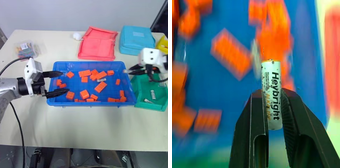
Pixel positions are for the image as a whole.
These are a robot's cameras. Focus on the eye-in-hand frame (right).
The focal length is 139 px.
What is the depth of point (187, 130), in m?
0.167
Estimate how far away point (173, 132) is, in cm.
16.2
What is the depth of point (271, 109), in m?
0.089
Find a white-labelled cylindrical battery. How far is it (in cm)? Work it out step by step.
Position in the image: (271, 94)
Edges: (270, 59), (272, 129)
Size in the image = sqrt((272 - 270)**2 + (129 - 59)**2) = 70 px
True size ~ 4.6 cm
Depth = focal length * true size / size in the image = 139 * 4.6 / 70 = 9.1 cm
